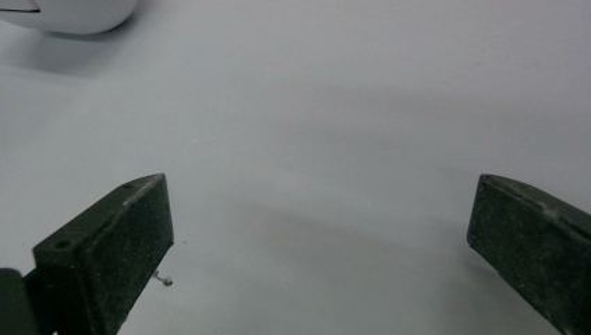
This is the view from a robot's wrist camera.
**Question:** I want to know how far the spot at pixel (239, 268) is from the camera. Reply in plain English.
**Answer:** The photo places the spot at pixel (239, 268) at a depth of 11.6 centimeters.

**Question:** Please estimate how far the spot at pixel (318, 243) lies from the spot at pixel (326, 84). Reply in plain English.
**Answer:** The segment joining the spot at pixel (318, 243) and the spot at pixel (326, 84) has a length of 8.0 centimeters.

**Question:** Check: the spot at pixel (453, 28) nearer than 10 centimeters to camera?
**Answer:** No.

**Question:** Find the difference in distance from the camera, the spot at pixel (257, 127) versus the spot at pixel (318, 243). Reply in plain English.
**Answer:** Compared with the spot at pixel (318, 243), the spot at pixel (257, 127) is farther from the lens by 3.5 centimeters.

